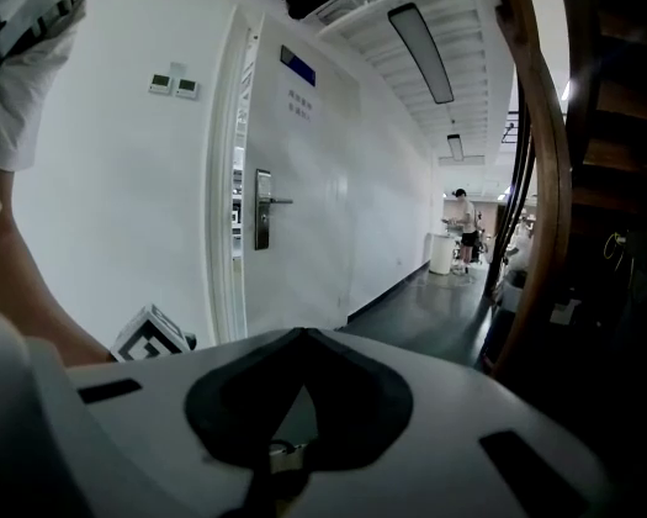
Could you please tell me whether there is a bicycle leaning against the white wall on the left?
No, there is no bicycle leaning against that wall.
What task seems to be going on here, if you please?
Someone seems to be holding or moving a gripper device near a doorway.
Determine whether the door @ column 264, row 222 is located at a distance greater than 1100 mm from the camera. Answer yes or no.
No
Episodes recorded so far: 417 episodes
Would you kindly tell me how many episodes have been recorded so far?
So far, 417 episodes have been recorded.
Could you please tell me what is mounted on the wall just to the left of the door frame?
Two small control panels
